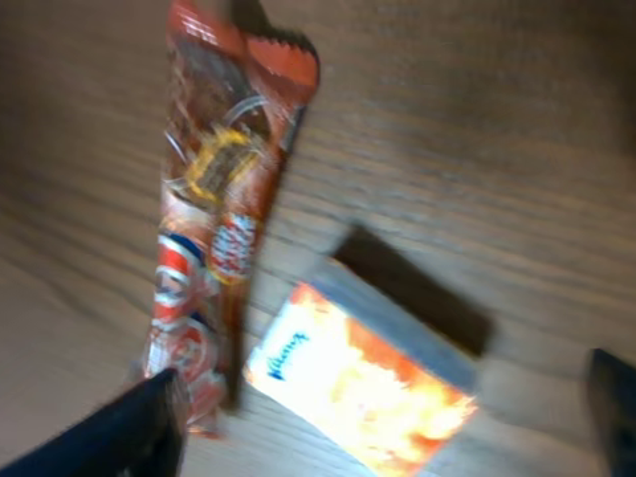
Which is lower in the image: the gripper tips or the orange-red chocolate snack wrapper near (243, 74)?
the gripper tips
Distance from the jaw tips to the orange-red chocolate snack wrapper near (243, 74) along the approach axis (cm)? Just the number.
8.4
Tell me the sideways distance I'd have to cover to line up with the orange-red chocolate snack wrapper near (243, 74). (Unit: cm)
left by 4.5
